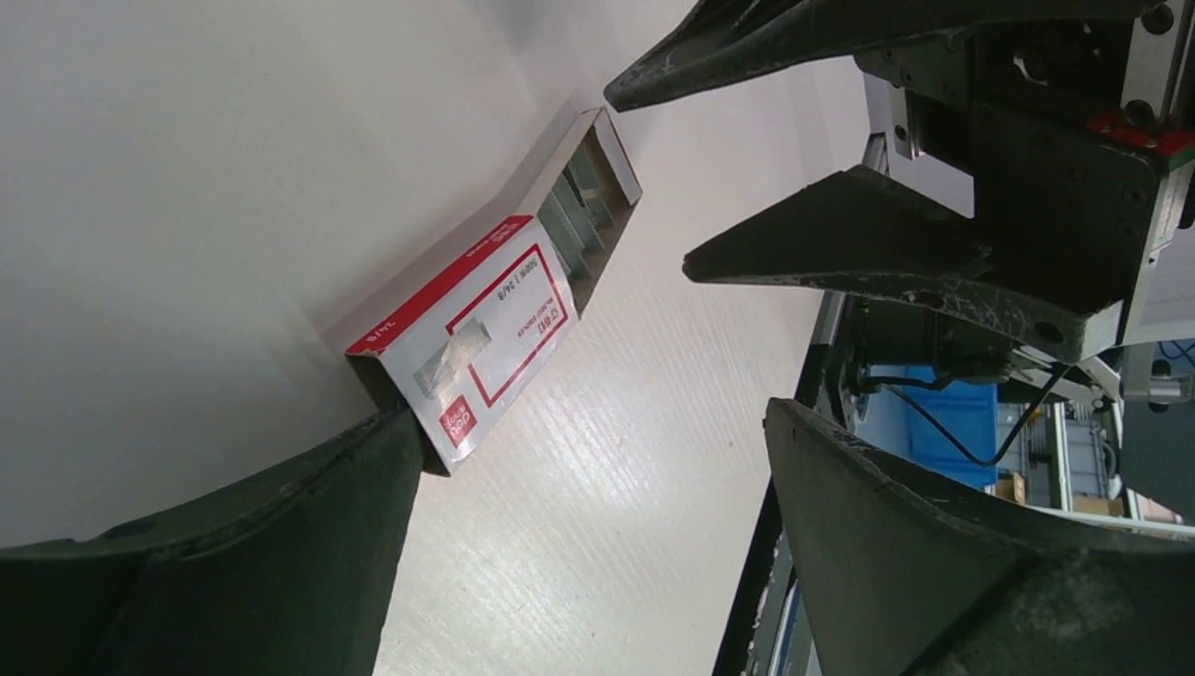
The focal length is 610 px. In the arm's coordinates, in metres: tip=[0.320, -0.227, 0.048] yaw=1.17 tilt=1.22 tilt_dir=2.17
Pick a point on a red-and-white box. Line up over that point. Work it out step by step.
Red-and-white box: pixel (471, 337)
Where the gripper would land: (502, 408)
Error right in the image ~ -0.012 m
Error up in the image ~ 0.019 m
Image right, in the arm's axes = (cos(yaw), sin(yaw)) = (cos(1.17), sin(1.17)) = (0.390, 0.921)
Image up, in the arm's axes = (-sin(yaw), cos(yaw)) = (-0.921, 0.390)
Move = error right * image right + error up * image up = -0.012 * (0.390, 0.921) + 0.019 * (-0.921, 0.390) = (-0.022, -0.004) m
Goal = tip + move = (0.320, -0.227) + (-0.022, -0.004) = (0.298, -0.231) m
Distance to move = sqrt((-0.022)**2 + (-0.004)**2) = 0.022 m
Lined up already (within 0.02 m)? 0.022 >= 0.02, so no
